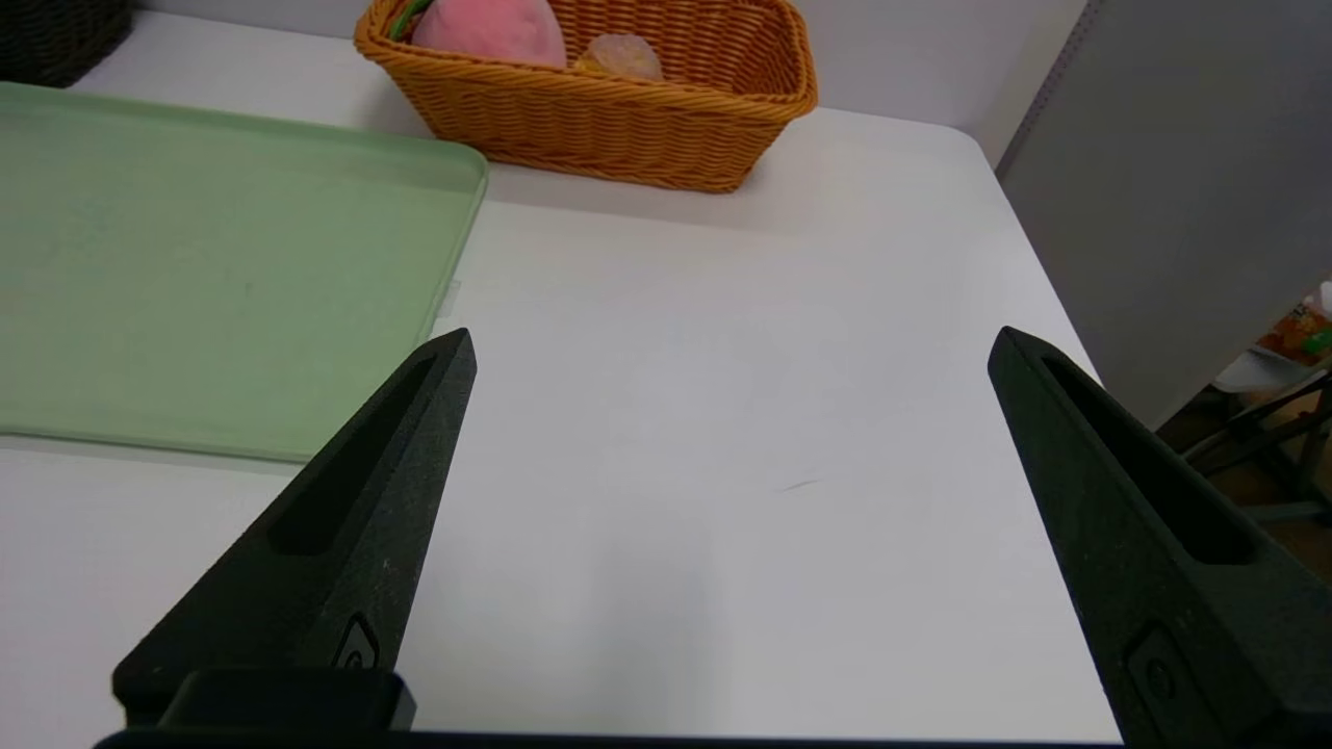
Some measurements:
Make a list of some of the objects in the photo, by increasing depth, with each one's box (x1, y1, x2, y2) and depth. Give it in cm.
- green tray: [0, 84, 487, 461]; 36.4 cm
- orange wicker basket: [355, 0, 817, 192]; 55.5 cm

